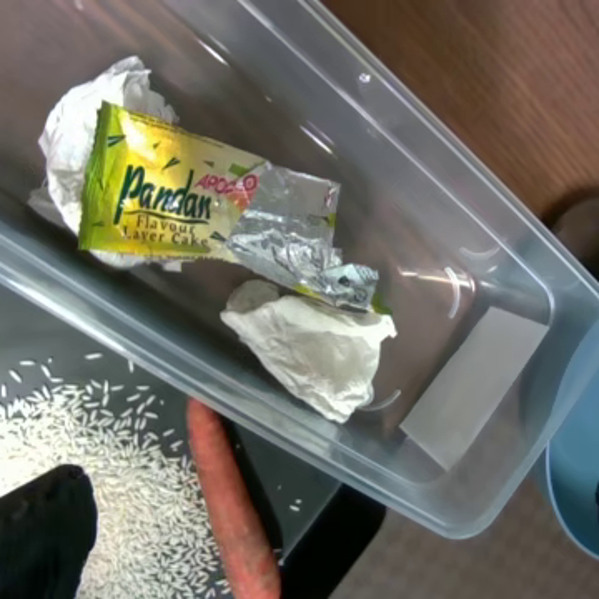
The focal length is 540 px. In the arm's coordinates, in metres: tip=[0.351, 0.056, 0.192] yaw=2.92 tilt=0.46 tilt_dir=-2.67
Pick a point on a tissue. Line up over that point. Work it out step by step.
Tissue: at (306, 341)
Where the gripper would land: (204, 306)
Offset right in the image ≈ 0.044 m
Offset up in the image ≈ -0.014 m
Image right, in the arm's axes = (cos(yaw), sin(yaw)) = (cos(2.92), sin(2.92)) = (-0.976, 0.220)
Image up, in the arm's axes = (-sin(yaw), cos(yaw)) = (-0.220, -0.976)
Move = offset right × image right + offset up × image up = 0.044 × (-0.976, 0.220) + (-0.014) × (-0.220, -0.976) = (-0.040, 0.023) m
Target = tip + move = (0.351, 0.056) + (-0.040, 0.023) = (0.311, 0.079) m
Distance to move = √((-0.040)² + 0.023²) = 0.046 m
Lined up to begin with (within 0.02 m)? 0.046 ≥ 0.02, so no
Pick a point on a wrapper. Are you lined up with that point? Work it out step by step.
Wrapper: at (182, 192)
Where the gripper would land: (204, 306)
Offset right in the image ≈ -0.013 m
Offset up in the image ≈ 0.056 m
Image right, in the arm's axes = (cos(yaw), sin(yaw)) = (cos(2.92), sin(2.92)) = (-0.976, 0.220)
Image up, in the arm's axes = (-sin(yaw), cos(yaw)) = (-0.220, -0.976)
Move = offset right × image right + offset up × image up = -0.013 × (-0.976, 0.220) + 0.056 × (-0.220, -0.976) = (0.000, -0.058) m
Target = tip + move = (0.351, 0.056) + (0.000, -0.058) = (0.351, -0.002) m
Distance to move = √(0.000² + (-0.058)²) = 0.058 m
Lined up (within 0.02 m)? 0.058 ≥ 0.02, so no
